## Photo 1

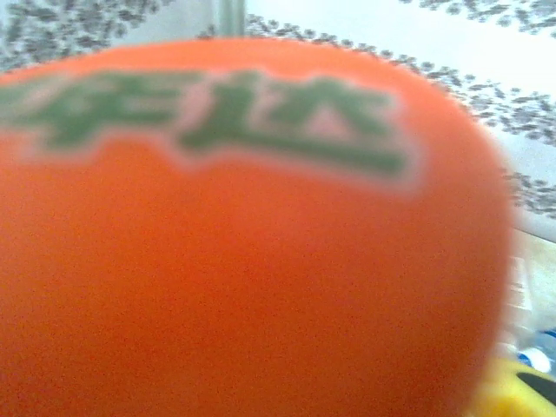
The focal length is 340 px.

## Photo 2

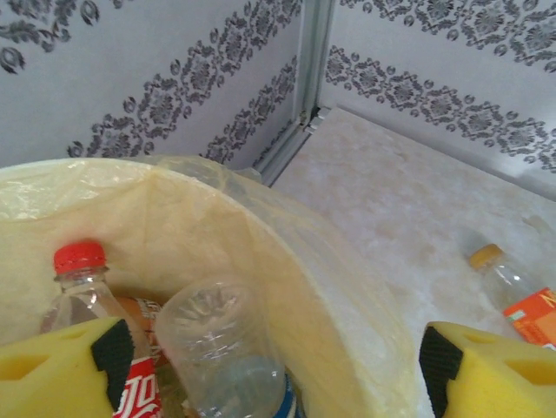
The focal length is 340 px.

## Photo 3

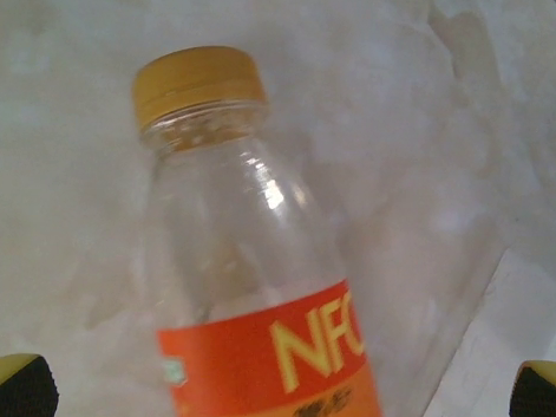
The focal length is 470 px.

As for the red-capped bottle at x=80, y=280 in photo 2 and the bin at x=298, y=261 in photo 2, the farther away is the red-capped bottle.
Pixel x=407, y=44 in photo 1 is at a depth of 472 millimetres.
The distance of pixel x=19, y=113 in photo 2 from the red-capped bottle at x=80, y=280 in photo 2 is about 113 millimetres.
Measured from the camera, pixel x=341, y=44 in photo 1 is 511 millimetres away.
